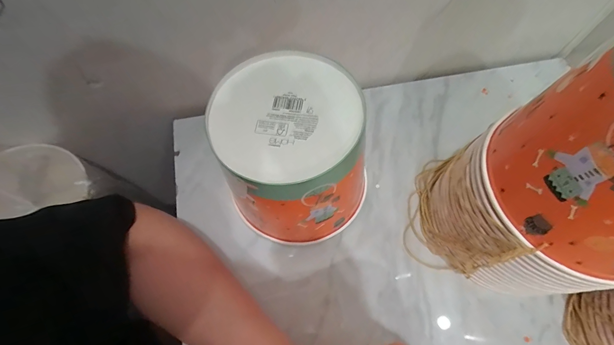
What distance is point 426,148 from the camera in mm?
395

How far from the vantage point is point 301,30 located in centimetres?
34.1

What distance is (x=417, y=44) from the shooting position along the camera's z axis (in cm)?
39.0

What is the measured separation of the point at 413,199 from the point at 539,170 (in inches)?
6.57

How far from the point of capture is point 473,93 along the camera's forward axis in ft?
1.44

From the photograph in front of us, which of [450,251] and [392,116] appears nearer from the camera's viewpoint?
[450,251]

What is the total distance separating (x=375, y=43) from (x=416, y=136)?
13.1cm

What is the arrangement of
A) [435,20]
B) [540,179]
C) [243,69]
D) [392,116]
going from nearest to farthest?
[540,179] → [243,69] → [435,20] → [392,116]

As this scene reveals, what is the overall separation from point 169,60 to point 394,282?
1.240 feet

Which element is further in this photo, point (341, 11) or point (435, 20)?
point (435, 20)

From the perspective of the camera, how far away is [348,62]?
0.39m

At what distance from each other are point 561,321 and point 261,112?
366mm

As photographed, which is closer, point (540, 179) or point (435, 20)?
point (540, 179)

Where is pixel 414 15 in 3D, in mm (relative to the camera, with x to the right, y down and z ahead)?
(125, -183, 353)

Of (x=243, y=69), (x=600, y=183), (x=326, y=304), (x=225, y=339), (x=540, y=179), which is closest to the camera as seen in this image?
(x=600, y=183)

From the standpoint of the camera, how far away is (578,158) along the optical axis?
18.1cm

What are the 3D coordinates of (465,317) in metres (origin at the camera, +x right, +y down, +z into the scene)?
(0.164, 0.150, 0.313)

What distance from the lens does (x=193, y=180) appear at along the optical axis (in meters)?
0.37

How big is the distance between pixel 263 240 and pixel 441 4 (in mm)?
337

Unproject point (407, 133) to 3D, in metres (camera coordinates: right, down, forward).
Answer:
(0.135, -0.052, 0.404)

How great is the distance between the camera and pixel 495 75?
1.495 feet

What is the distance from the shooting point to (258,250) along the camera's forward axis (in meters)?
0.34

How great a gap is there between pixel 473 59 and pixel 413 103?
0.11 m
